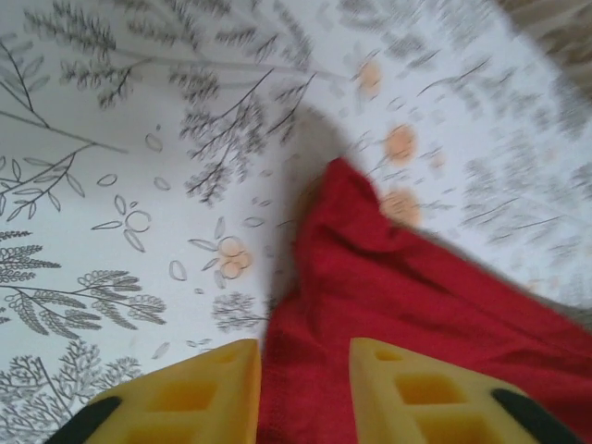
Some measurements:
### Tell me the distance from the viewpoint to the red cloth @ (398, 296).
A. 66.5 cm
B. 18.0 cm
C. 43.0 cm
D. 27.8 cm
B

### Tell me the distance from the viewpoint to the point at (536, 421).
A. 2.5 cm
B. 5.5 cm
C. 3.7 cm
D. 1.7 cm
B

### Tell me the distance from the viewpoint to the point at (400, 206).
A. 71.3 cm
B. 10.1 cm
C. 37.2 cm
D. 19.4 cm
D

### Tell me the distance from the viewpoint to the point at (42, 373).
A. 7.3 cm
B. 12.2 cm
B

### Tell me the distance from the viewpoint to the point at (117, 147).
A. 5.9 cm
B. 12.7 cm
B

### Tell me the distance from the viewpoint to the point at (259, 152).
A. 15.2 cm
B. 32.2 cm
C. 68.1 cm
A

